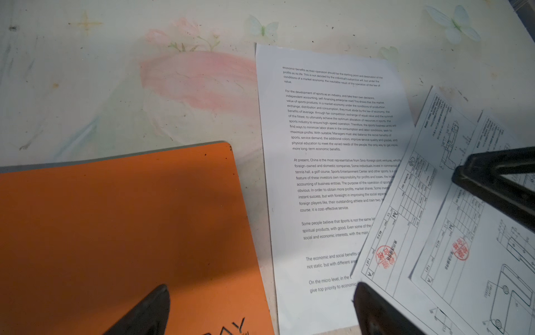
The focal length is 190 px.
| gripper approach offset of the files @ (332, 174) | 124 mm |
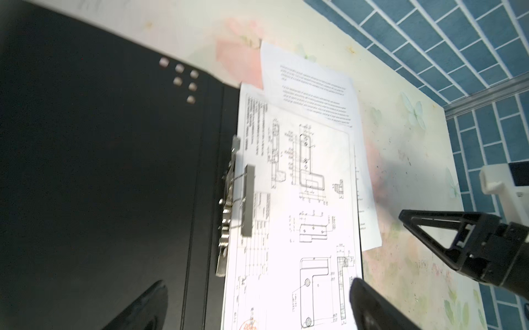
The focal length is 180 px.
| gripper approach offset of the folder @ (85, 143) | 83 mm |
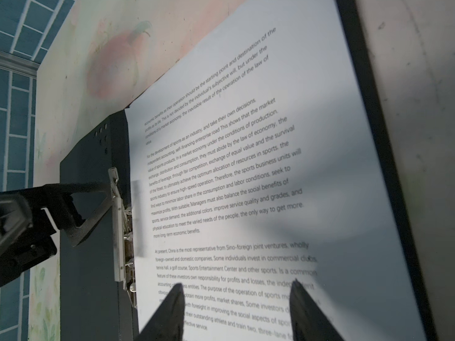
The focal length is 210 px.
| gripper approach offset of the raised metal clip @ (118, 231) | 104 mm |
